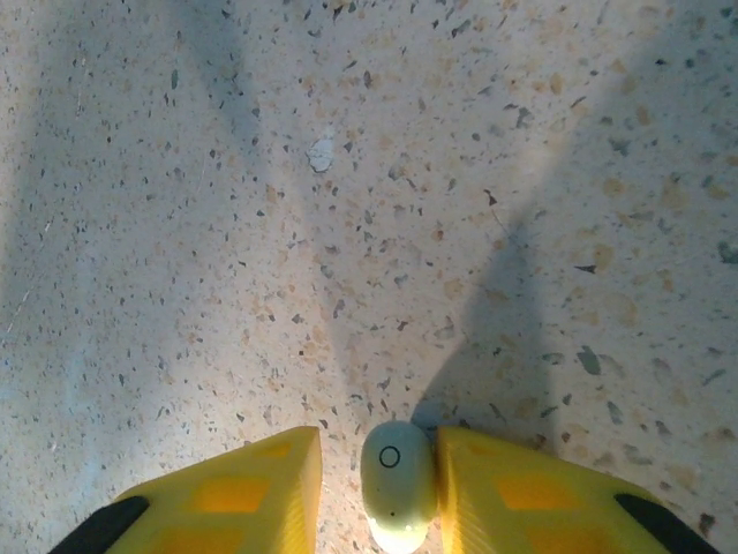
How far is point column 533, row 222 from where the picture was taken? 3.2 inches
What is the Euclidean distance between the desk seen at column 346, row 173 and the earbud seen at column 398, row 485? 2.7 inches
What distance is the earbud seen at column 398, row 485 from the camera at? 3.4 inches
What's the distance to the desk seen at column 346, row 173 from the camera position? 4.1 inches
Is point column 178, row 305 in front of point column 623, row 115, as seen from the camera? nope
